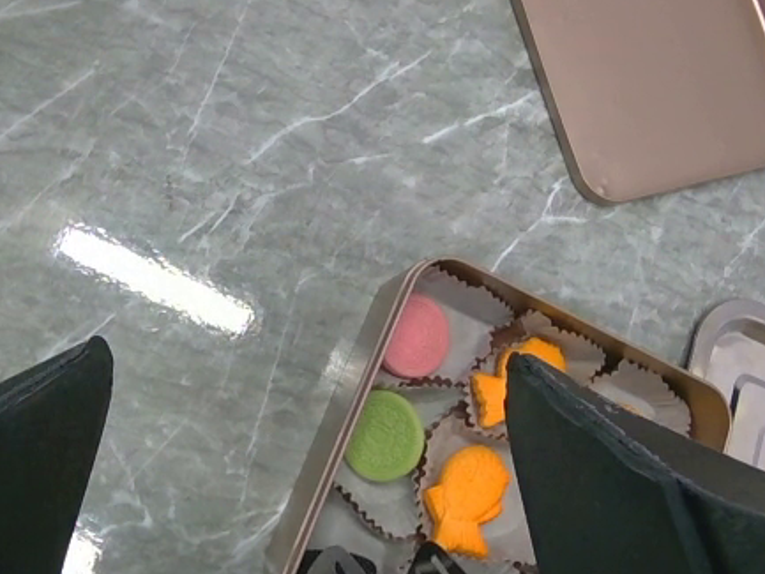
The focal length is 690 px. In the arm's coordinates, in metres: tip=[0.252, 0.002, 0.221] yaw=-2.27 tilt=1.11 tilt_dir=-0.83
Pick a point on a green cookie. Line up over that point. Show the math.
Green cookie: at (389, 440)
Going straight down, the gripper lands at: (222, 400)
Offset right in the image ≈ 0.079 m
Offset up in the image ≈ -0.019 m
Image right, in the arm's axes = (cos(yaw), sin(yaw)) = (cos(-2.27), sin(-2.27)) = (-0.644, -0.765)
Image up, in the arm's axes = (-sin(yaw), cos(yaw)) = (0.765, -0.644)
Move = offset right × image right + offset up × image up = 0.079 × (-0.644, -0.765) + (-0.019) × (0.765, -0.644) = (-0.065, -0.048) m
Goal = tip + move = (0.252, 0.002) + (-0.065, -0.048) = (0.187, -0.046) m
Distance to move = √((-0.065)² + (-0.048)²) = 0.081 m
Already lined up (within 0.02 m)? 0.081 ≥ 0.02, so no
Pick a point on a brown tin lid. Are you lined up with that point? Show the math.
Brown tin lid: at (663, 60)
Going straight down, the gripper lands at: (222, 400)
Offset right in the image ≈ 0.271 m
Offset up in the image ≈ 0.221 m
Image right, in the arm's axes = (cos(yaw), sin(yaw)) = (cos(-2.27), sin(-2.27)) = (-0.644, -0.765)
Image up, in the arm's axes = (-sin(yaw), cos(yaw)) = (0.765, -0.644)
Move = offset right × image right + offset up × image up = 0.271 × (-0.644, -0.765) + 0.221 × (0.765, -0.644) = (-0.005, -0.350) m
Goal = tip + move = (0.252, 0.002) + (-0.005, -0.350) = (0.247, -0.348) m
Distance to move = √((-0.005)² + (-0.350)²) = 0.350 m
Lined up (within 0.02 m)? 0.350 ≥ 0.02, so no
